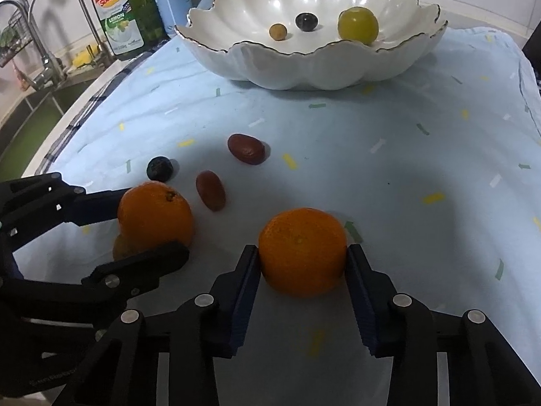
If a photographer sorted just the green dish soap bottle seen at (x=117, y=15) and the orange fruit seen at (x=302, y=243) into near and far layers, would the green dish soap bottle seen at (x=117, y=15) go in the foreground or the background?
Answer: the background
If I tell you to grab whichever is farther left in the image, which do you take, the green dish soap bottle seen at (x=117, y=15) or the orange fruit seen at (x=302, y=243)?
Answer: the green dish soap bottle
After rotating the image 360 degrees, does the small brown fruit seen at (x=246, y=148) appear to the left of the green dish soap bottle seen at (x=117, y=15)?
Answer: no
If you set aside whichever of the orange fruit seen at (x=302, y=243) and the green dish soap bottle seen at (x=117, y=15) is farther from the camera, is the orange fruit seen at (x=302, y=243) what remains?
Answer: yes
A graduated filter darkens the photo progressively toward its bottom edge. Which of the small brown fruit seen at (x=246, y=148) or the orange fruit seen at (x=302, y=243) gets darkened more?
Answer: the orange fruit
